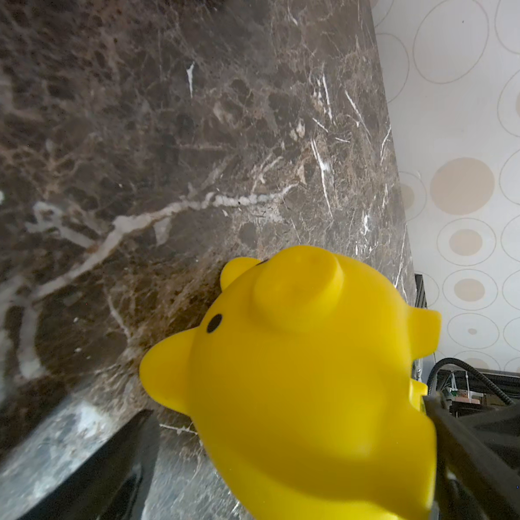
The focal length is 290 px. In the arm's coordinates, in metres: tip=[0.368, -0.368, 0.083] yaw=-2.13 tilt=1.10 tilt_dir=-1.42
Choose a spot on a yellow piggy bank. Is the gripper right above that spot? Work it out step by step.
Yellow piggy bank: pixel (297, 392)
Where the gripper would land: (292, 424)
Offset right in the image ≈ -0.012 m
Offset up in the image ≈ 0.013 m
Image right, in the arm's axes = (cos(yaw), sin(yaw)) = (cos(-2.13), sin(-2.13)) = (-0.531, -0.848)
Image up, in the arm's axes = (-sin(yaw), cos(yaw)) = (0.848, -0.531)
Move = offset right × image right + offset up × image up = -0.012 × (-0.531, -0.848) + 0.013 × (0.848, -0.531) = (0.017, 0.003) m
Goal = tip + move = (0.368, -0.368) + (0.017, 0.003) = (0.385, -0.365) m
Distance to move = √(0.017² + 0.003²) = 0.017 m
Lined up (within 0.02 m)? 0.017 < 0.02, so yes
